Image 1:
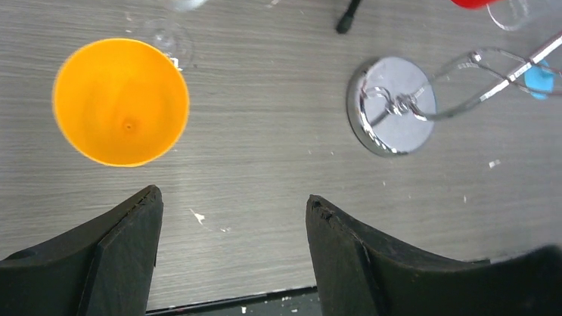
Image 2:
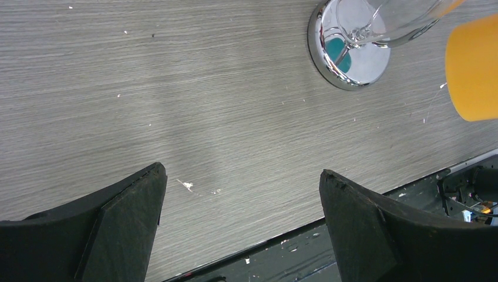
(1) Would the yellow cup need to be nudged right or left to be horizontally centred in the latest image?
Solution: left
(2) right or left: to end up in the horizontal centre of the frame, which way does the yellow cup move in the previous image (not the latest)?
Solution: right
